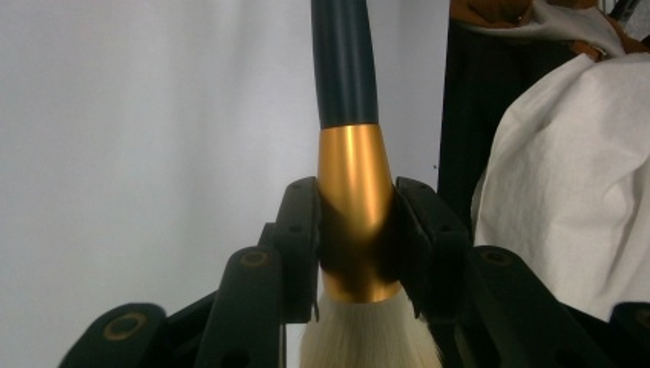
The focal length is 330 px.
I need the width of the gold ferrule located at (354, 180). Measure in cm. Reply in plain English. Best guess: 1.7 centimeters.
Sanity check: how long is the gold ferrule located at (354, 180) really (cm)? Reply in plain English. Roughly 4.1 centimeters.
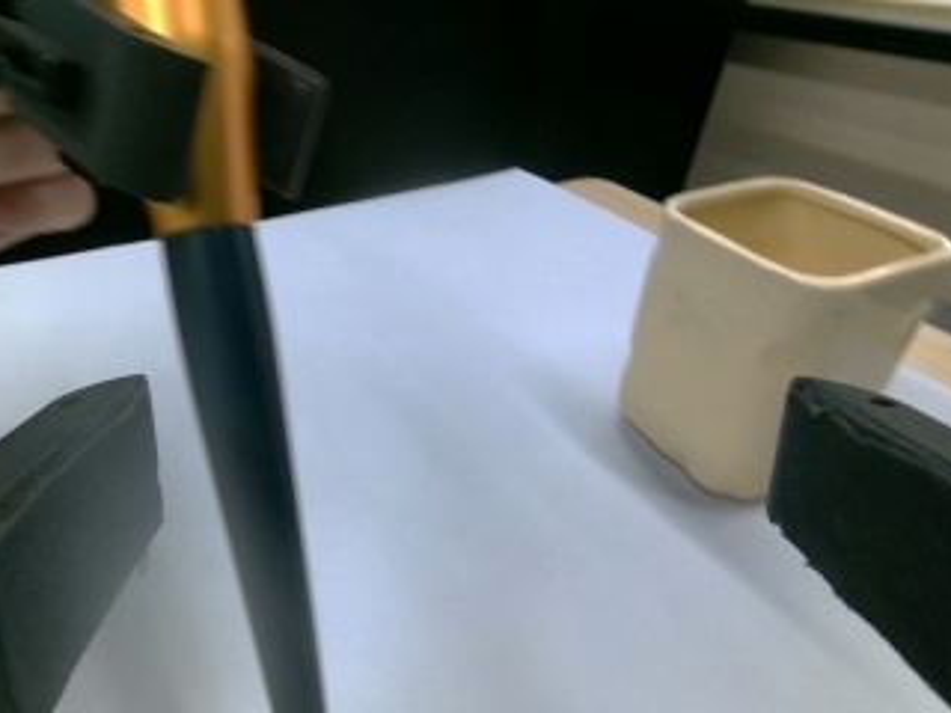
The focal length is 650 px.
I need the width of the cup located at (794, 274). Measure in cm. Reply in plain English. Best guess: 9.5 centimeters.
